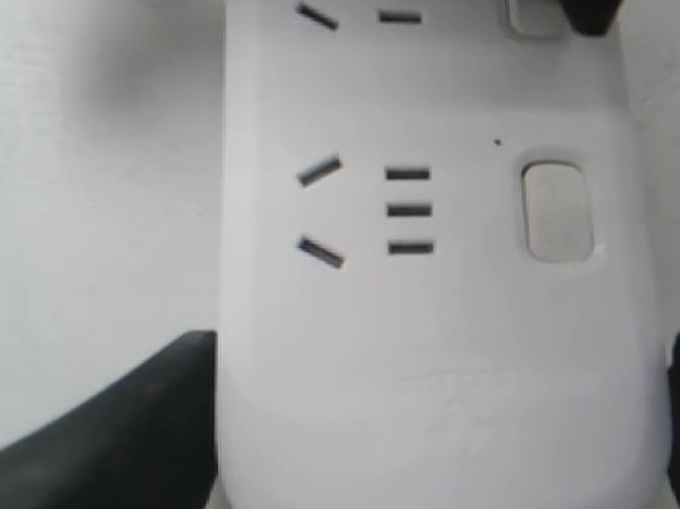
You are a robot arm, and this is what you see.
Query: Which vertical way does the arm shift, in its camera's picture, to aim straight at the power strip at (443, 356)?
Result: Up
